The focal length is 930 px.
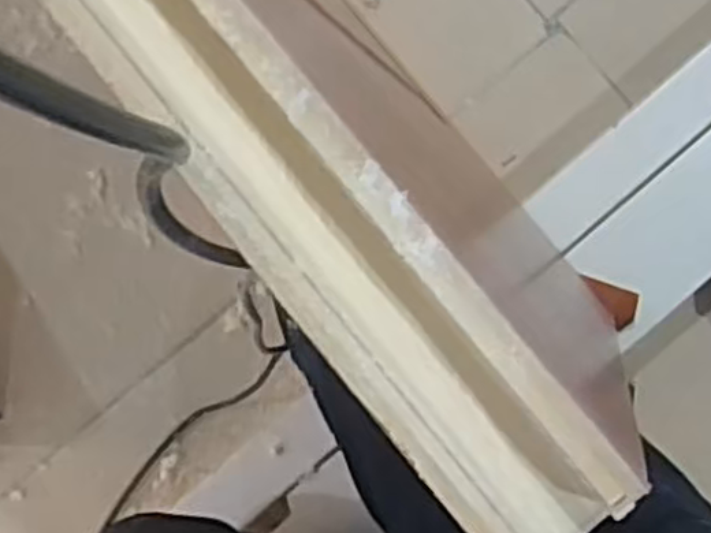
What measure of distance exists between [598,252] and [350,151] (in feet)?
2.14

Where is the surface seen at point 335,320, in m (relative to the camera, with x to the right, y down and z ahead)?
(-0.004, 0.013, 0.226)

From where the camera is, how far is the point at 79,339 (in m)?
1.00

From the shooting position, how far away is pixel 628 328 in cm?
81.6

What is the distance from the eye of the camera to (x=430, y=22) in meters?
0.94

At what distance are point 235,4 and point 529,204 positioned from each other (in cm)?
66.6

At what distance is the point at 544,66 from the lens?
0.90 metres

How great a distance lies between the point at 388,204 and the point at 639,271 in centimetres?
65.1

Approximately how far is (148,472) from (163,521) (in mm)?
176

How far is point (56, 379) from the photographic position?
3.307ft

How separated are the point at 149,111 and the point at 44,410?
2.732 feet

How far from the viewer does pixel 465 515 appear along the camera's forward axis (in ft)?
0.72

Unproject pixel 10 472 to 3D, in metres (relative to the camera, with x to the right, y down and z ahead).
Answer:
(-0.336, 0.204, 1.011)

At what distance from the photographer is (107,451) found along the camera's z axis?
3.245ft

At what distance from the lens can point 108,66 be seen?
239 mm

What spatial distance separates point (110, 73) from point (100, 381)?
795 mm

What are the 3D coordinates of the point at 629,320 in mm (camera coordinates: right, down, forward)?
(248, 49, 813)

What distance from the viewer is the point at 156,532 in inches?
30.77
